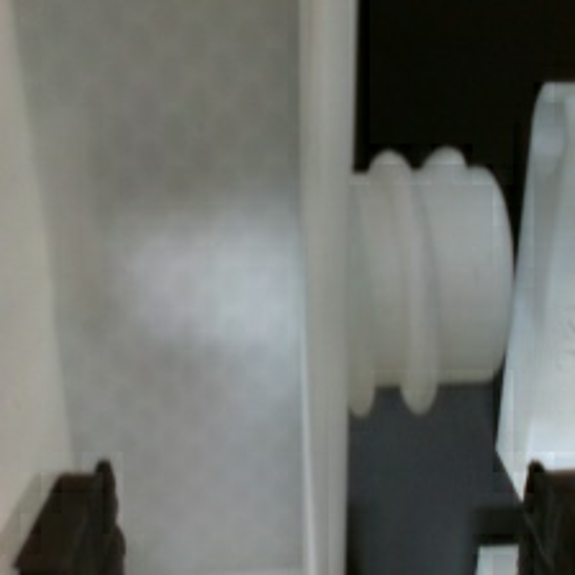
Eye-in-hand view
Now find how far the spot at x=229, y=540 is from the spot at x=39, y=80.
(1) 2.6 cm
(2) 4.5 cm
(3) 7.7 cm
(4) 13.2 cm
(3) 7.7 cm
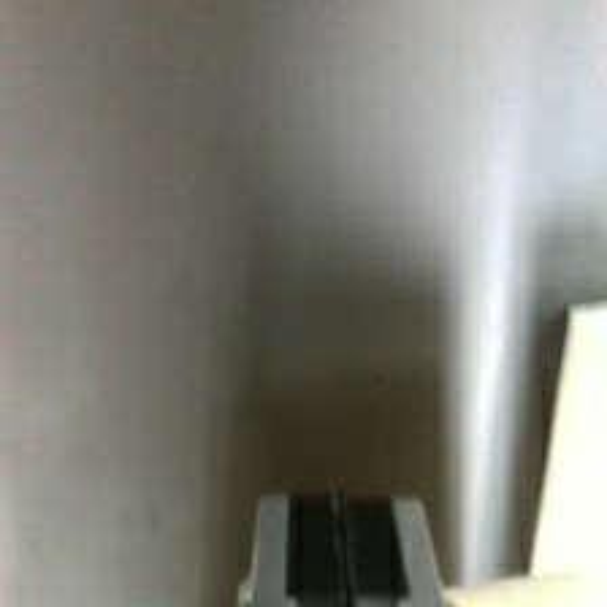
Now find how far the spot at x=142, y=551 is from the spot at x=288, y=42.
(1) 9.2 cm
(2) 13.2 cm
(1) 9.2 cm
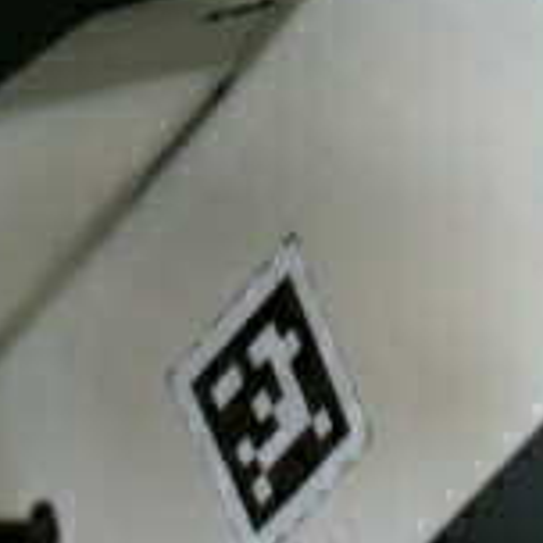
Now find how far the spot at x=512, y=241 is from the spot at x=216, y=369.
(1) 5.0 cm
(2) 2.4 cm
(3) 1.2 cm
(1) 5.0 cm
